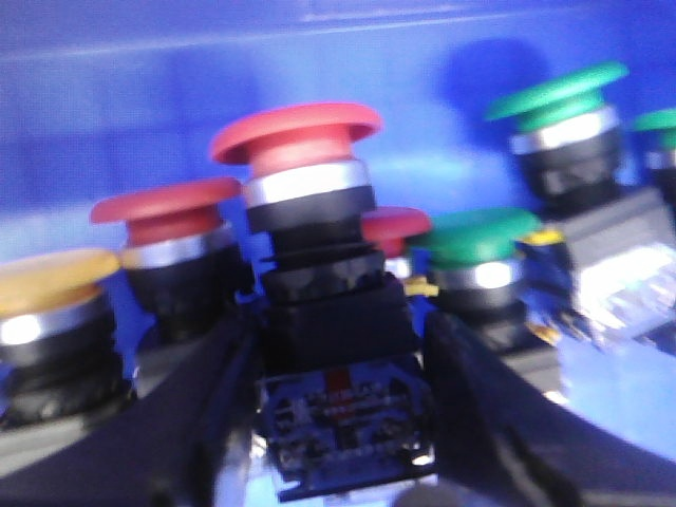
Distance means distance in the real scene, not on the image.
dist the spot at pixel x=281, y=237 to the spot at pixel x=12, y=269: 2.8 in
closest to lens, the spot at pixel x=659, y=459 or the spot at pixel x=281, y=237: The spot at pixel x=659, y=459
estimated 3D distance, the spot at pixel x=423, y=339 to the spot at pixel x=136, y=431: 2.6 in
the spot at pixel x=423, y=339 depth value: 4.6 in
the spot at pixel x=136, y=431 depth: 2.8 in
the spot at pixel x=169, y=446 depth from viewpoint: 2.6 in
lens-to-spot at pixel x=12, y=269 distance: 5.1 in
